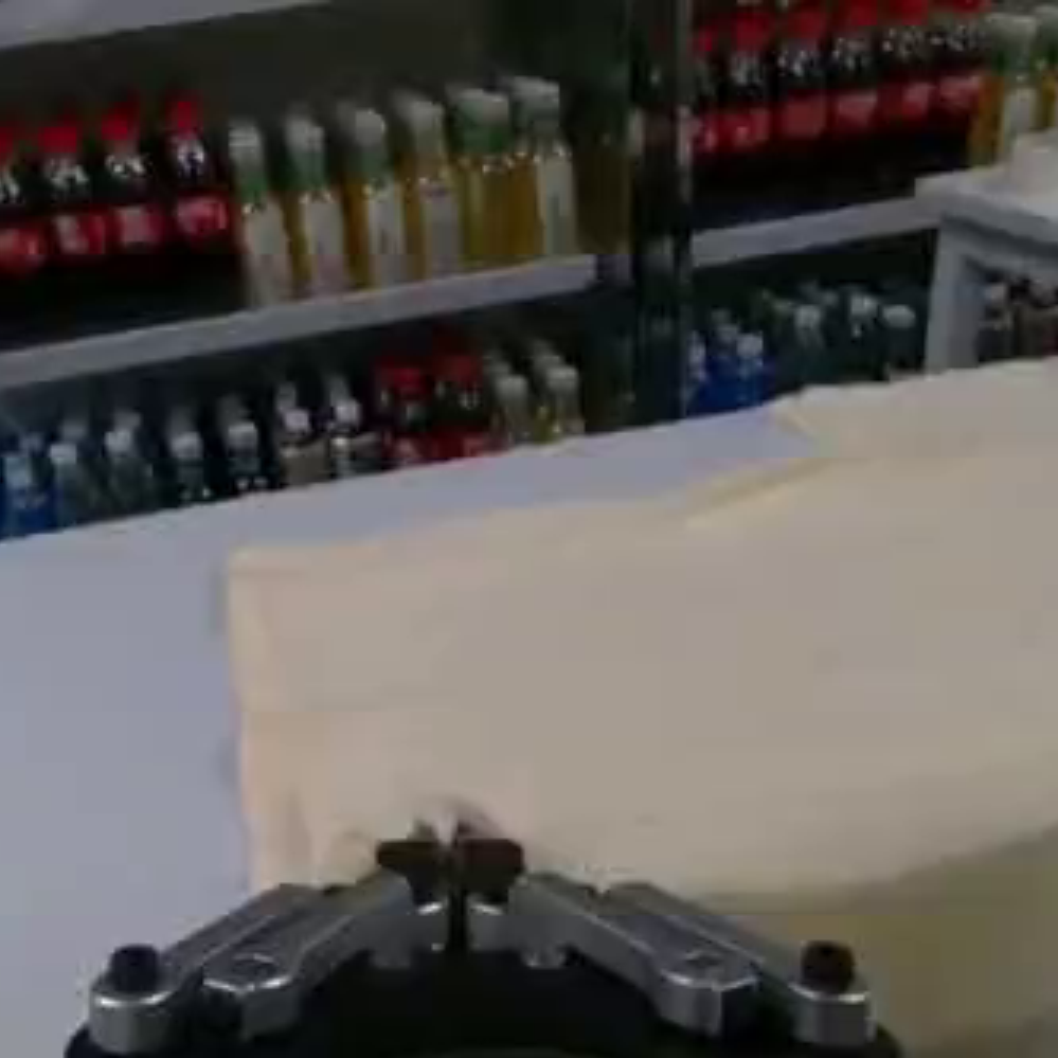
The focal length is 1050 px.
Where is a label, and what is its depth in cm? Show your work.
Position in the image: (265, 233)
Opposite edges: (259, 211), (274, 299)
Apparent size = √((274 - 259)² + (299 - 211)²) = 89 px
Real size ≈ 10.2 cm
Depth = focal length · real size / apparent size = 1050 · 10.2 / 89 = 120.3 cm
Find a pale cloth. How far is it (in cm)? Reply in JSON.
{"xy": [942, 691], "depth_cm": 37.3}
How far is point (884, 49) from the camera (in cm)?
128.8
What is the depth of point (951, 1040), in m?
0.255
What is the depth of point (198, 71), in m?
1.431
